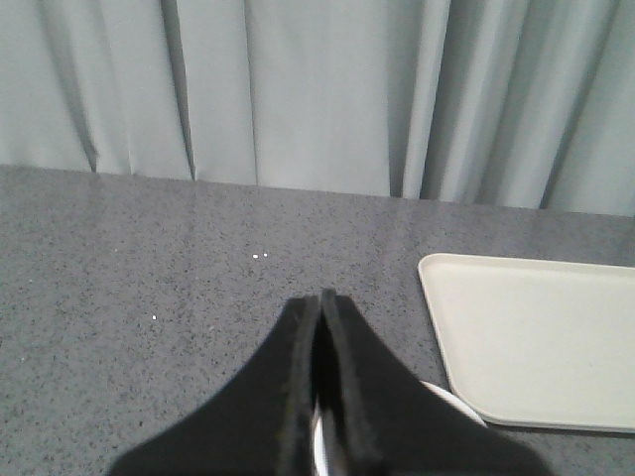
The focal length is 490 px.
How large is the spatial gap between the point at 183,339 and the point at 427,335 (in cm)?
21.0

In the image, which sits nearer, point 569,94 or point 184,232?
point 184,232

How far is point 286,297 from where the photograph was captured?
464 mm

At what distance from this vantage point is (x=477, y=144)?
2.086 ft

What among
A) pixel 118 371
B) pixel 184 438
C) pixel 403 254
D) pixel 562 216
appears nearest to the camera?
pixel 184 438

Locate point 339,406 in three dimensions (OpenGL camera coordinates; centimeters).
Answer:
(0.4, -3.1, -8.1)

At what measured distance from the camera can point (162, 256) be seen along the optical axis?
1.657ft

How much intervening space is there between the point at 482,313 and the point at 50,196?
1.674ft

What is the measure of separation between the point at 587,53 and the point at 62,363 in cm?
62.9

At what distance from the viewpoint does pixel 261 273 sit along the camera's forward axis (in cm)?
49.3

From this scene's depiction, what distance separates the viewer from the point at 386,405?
0.071 metres

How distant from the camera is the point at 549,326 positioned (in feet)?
1.485

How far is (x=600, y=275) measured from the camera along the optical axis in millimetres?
532

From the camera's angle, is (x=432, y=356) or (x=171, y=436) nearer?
(x=171, y=436)

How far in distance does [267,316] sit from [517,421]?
0.214m

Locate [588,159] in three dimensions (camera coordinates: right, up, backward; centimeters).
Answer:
(36.4, 7.6, -66.0)

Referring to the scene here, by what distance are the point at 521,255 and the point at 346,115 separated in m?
0.267

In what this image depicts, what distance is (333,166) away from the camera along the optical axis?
650 mm

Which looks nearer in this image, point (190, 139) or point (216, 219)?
point (216, 219)

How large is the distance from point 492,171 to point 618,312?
0.845 feet

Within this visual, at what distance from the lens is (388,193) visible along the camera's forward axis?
2.196ft

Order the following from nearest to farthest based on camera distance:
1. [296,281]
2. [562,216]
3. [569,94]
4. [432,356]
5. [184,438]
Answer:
[184,438], [432,356], [296,281], [569,94], [562,216]

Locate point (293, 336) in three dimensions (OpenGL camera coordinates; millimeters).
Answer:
(-5, -24, -97)
